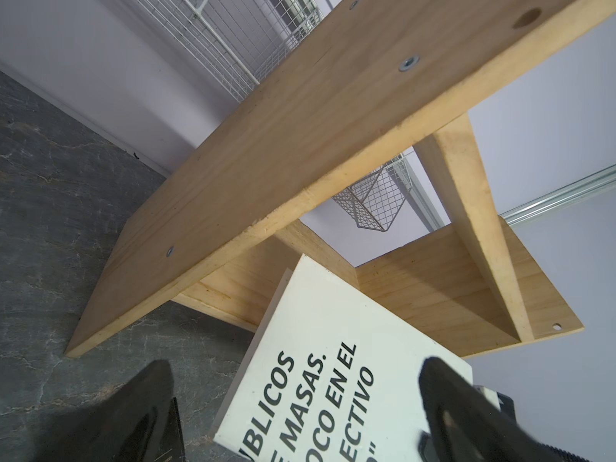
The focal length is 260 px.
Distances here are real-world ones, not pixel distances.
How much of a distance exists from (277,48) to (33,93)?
38.3 centimetres

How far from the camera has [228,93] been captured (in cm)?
45.9

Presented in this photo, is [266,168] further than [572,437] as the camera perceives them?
No

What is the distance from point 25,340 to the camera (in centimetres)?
26.3

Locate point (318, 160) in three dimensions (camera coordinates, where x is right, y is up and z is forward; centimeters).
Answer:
(0.6, 3.7, 14.4)

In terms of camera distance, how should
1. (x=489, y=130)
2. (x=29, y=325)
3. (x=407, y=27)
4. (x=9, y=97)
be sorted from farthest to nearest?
(x=489, y=130)
(x=9, y=97)
(x=29, y=325)
(x=407, y=27)

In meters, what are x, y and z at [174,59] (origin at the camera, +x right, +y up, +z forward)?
(-0.217, 0.260, 0.404)

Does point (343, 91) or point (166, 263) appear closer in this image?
point (343, 91)

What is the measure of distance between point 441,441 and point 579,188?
95.3cm

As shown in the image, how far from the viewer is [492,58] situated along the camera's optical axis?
0.10 metres

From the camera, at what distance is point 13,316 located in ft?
0.86

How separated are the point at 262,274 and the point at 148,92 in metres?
0.38

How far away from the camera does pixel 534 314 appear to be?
0.37 meters

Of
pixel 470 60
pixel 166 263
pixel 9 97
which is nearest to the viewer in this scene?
pixel 470 60

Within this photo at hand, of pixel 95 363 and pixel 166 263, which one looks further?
pixel 95 363

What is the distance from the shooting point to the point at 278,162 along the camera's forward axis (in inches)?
6.84

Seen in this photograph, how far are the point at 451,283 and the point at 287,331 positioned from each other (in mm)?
328

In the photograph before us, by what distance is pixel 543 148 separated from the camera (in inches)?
24.94

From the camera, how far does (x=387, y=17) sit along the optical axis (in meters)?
0.17

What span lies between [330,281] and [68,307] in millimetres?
327

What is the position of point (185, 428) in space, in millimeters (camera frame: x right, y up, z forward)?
(-175, -262, 359)

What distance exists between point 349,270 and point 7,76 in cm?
62.7

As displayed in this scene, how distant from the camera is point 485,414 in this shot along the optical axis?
7.1cm
